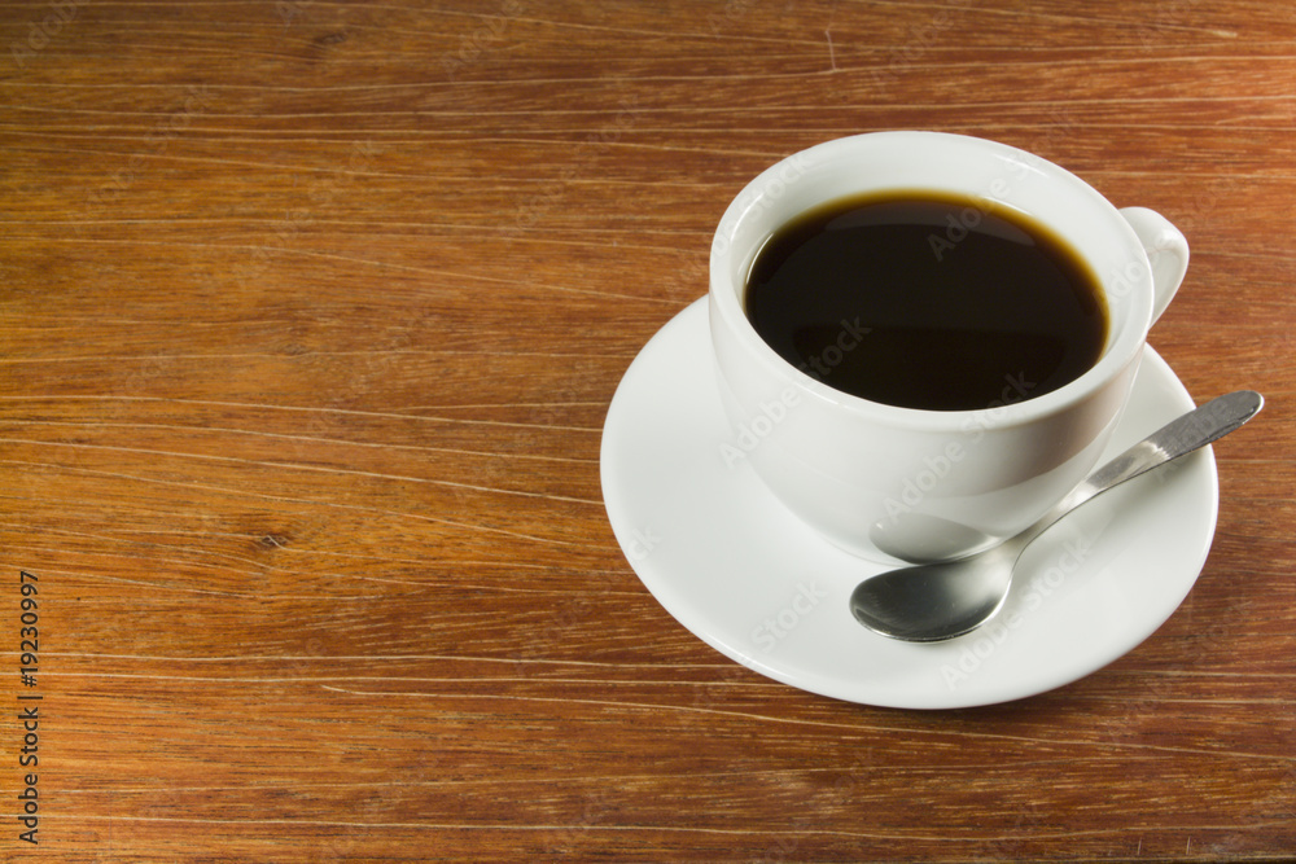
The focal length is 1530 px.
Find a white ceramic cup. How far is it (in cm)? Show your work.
Position in the image: (906, 447)
Edge pixels: (770, 486), (1147, 210)
Size in the image = sqrt((1147 - 770)^2 + (486 - 210)^2) = 467 px
Real size: about 10.8 cm
Distance from the camera = focal length * real size / size in the image = 1530 * 10.8 / 467 = 35.4 cm
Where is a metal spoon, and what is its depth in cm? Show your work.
Position in the image: (990, 569)
Edge pixels: (878, 631), (1259, 394)
Size in the image = sqrt((1259 - 878)^2 + (631 - 394)^2) = 449 px
Real size: about 10.8 cm
Distance from the camera = focal length * real size / size in the image = 1530 * 10.8 / 449 = 36.8 cm
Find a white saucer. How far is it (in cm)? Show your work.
Position in the image: (814, 578)
Edge pixels: (607, 505), (1182, 599)
Size in the image = sqrt((1182 - 607)^2 + (599 - 505)^2) = 583 px
Real size: about 14.2 cm
Distance from the camera = focal length * real size / size in the image = 1530 * 14.2 / 583 = 37.3 cm
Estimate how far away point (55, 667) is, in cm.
38.8
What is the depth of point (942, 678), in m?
0.349
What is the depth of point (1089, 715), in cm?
36.6
